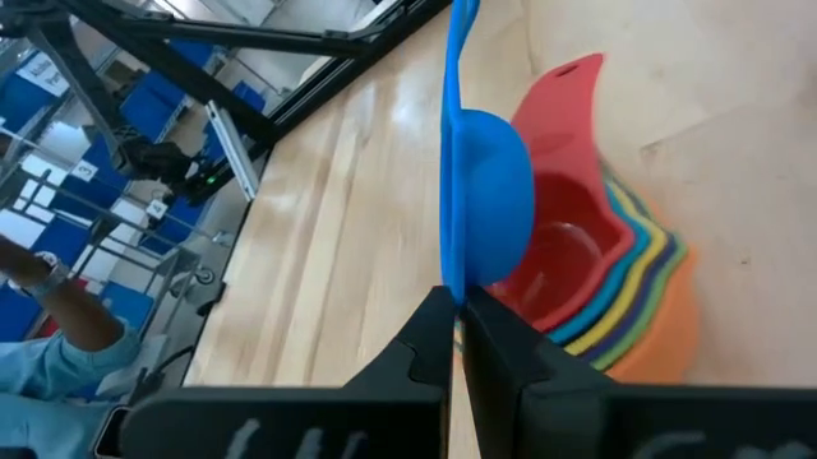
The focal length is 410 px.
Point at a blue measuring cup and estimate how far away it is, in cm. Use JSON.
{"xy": [487, 172], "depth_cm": 10.2}
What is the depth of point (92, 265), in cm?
286.1
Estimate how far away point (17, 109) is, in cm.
268.9
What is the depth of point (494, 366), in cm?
6.9
